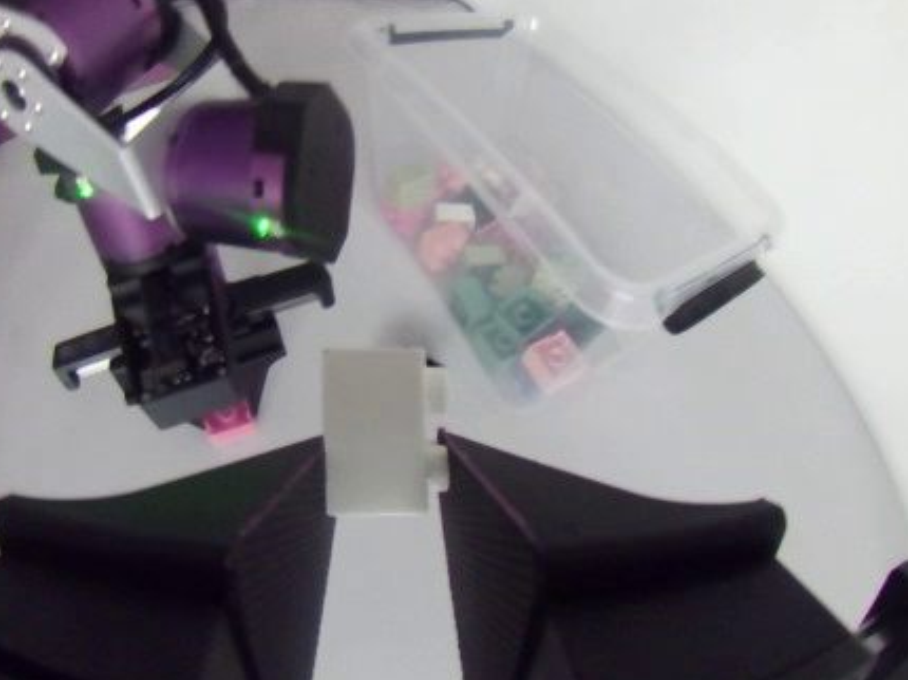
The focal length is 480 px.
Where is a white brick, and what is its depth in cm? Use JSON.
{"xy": [376, 427], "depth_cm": 10.1}
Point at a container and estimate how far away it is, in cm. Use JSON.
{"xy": [626, 197], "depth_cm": 34.2}
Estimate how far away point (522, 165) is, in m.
0.440
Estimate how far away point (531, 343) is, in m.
0.272
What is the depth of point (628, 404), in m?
0.342
